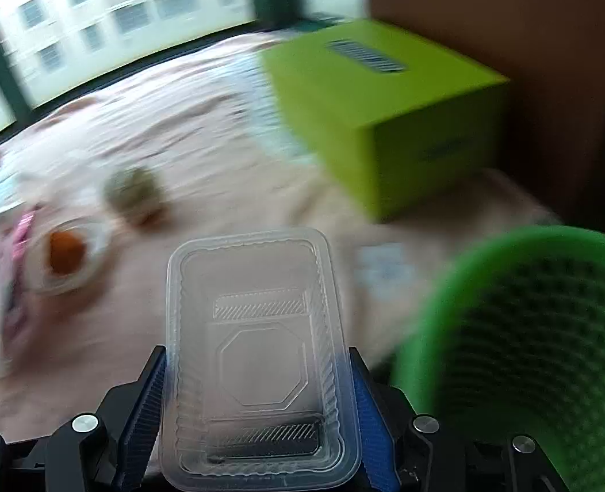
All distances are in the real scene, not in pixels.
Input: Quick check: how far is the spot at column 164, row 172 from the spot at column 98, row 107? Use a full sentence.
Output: The segment joining the spot at column 164, row 172 and the spot at column 98, row 107 has a length of 33.7 cm.
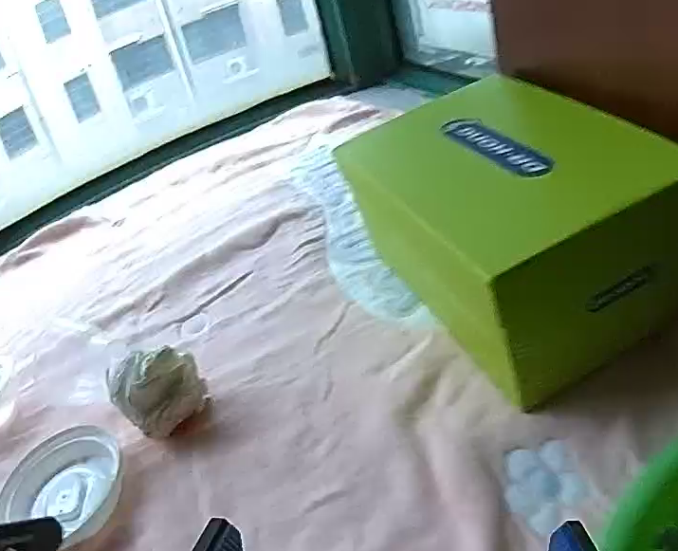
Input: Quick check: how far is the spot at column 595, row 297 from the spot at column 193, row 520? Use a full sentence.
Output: The segment joining the spot at column 595, row 297 and the spot at column 193, row 520 has a length of 22.5 cm.
